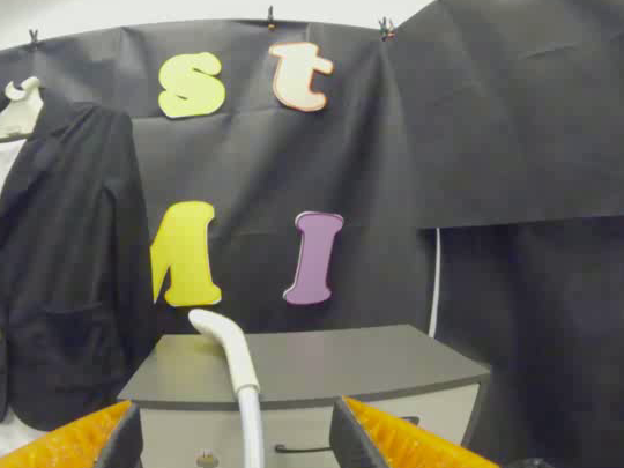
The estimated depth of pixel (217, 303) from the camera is 1016 mm.
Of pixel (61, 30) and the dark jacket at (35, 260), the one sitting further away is pixel (61, 30).
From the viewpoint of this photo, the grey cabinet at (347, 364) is 541 mm away.
